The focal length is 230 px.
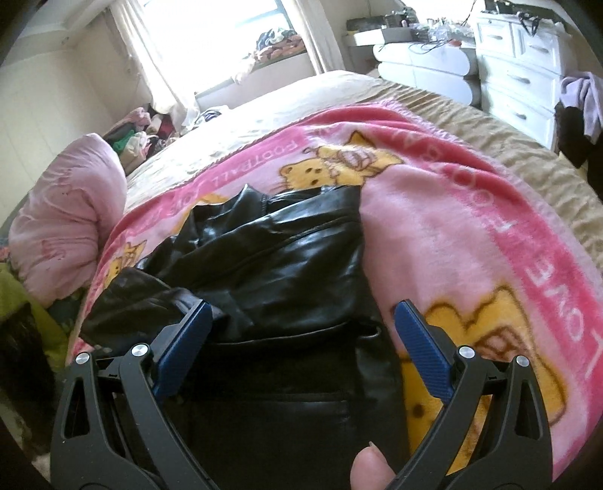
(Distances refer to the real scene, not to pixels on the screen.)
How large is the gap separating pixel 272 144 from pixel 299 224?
38.8 cm

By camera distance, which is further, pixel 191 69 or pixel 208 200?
pixel 191 69

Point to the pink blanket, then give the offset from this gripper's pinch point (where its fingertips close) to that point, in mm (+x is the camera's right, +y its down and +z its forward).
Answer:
(470, 234), offset (190, -44, 81)

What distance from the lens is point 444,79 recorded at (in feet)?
3.147

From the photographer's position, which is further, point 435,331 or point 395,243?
point 395,243

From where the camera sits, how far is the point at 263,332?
0.207 meters

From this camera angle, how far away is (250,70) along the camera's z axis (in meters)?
2.063

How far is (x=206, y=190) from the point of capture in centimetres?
54.4

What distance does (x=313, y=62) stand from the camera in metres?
2.019

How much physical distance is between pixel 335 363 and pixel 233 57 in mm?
3153

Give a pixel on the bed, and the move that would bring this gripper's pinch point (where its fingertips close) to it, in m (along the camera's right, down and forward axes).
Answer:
[286, 98], offset (-0.074, -0.737, 0.862)

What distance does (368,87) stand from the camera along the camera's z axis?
28.42 inches

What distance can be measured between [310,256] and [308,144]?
1.139 feet

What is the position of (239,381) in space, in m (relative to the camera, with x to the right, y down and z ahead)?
(-0.061, 0.140, 0.194)

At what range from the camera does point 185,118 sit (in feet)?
6.709

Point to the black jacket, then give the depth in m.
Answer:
[286,256], 0.256 m

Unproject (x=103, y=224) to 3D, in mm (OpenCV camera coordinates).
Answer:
(-765, -61, 654)

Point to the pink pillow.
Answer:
(68,225)

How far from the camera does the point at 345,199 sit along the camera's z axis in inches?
10.71

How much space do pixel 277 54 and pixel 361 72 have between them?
3.216ft

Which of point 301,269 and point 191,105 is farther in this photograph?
point 191,105
